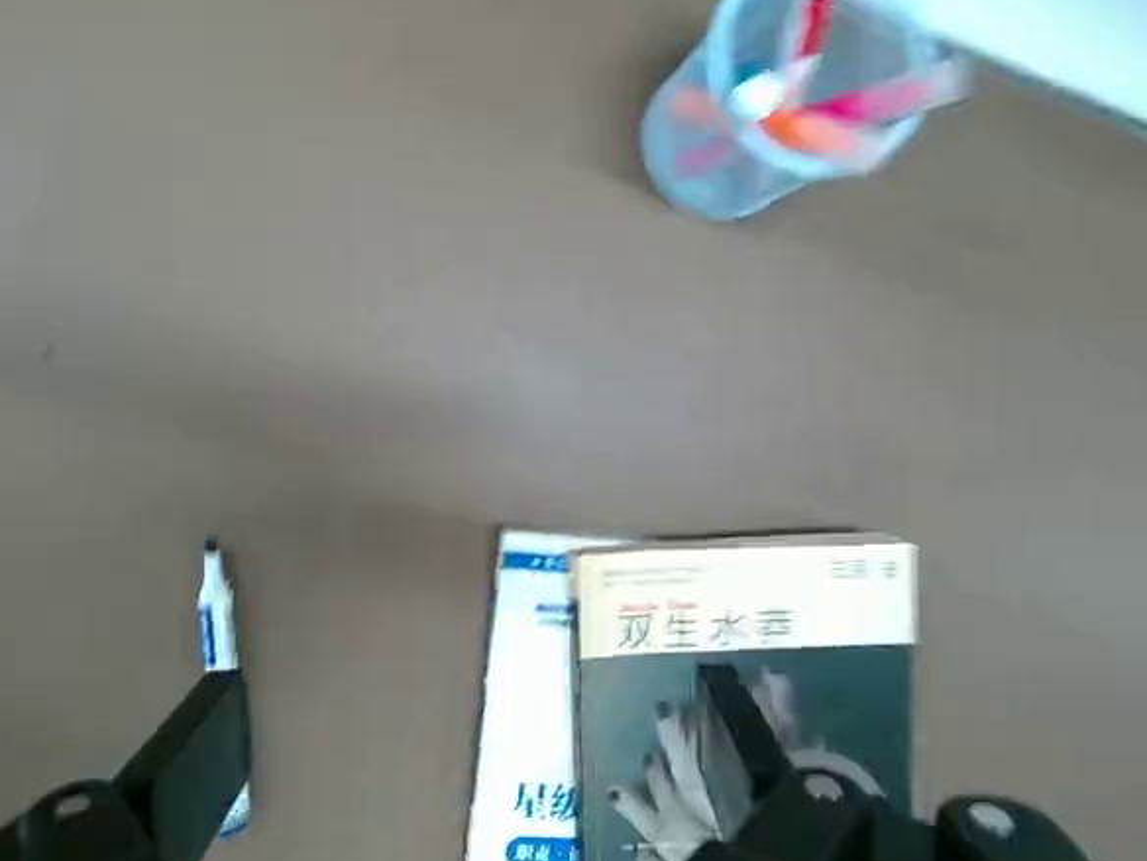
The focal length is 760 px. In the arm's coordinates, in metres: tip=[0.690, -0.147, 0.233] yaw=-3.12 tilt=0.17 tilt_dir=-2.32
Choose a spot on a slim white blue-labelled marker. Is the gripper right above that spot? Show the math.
Slim white blue-labelled marker: pixel (215, 606)
Going straight down, the gripper lands at: (453, 517)
Offset right in the picture ≈ -0.113 m
Offset up in the picture ≈ -0.038 m
Picture right, in the arm's axes = (cos(yaw), sin(yaw)) = (cos(-3.12), sin(-3.12)) = (-1.000, -0.022)
Picture up, in the arm's axes = (-sin(yaw), cos(yaw)) = (0.022, -1.000)
Move = offset right × picture right + offset up × picture up = -0.113 × (-1.000, -0.022) + (-0.038) × (0.022, -1.000) = (0.112, 0.040) m
Target = tip + move = (0.690, -0.147) + (0.112, 0.040) = (0.802, -0.107) m
Distance to move = √(0.112² + 0.040²) = 0.119 m
Lined up (within 0.02 m)? 0.119 ≥ 0.02, so no
